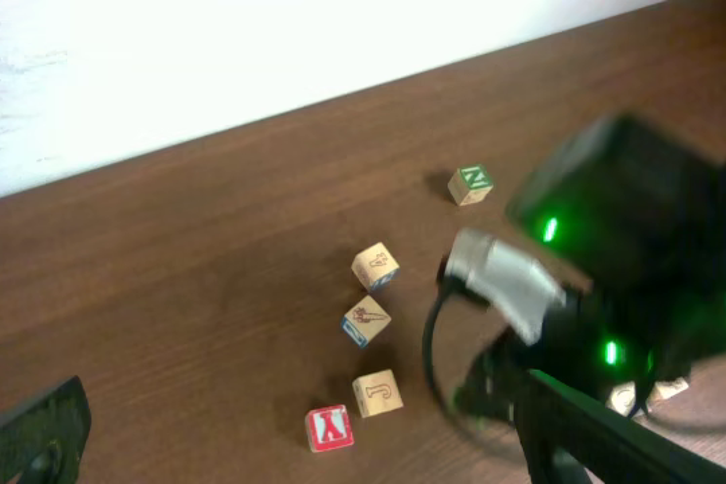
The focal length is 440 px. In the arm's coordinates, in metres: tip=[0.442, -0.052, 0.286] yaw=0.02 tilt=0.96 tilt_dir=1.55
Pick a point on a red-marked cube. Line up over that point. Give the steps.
Red-marked cube: pixel (328, 429)
Going straight down, the gripper lands at: (281, 459)
Gap right in the image ≈ 0.035 m
Gap up in the image ≈ 0.020 m
Image right, in the arm's axes = (cos(yaw), sin(yaw)) = (cos(0.02), sin(0.02)) = (1.000, 0.020)
Image up, in the arm's axes = (-sin(yaw), cos(yaw)) = (-0.020, 1.000)
Move = gap right × image right + gap up × image up = 0.035 × (1.000, 0.020) + 0.020 × (-0.020, 1.000) = (0.035, 0.021) m
New position = tip + move = (0.442, -0.052) + (0.035, 0.021) = (0.477, -0.031) m
Distance to move = √(0.035² + 0.021²) = 0.041 m
Lined up to begin with (within 0.02 m)? 0.041 ≥ 0.02, so no
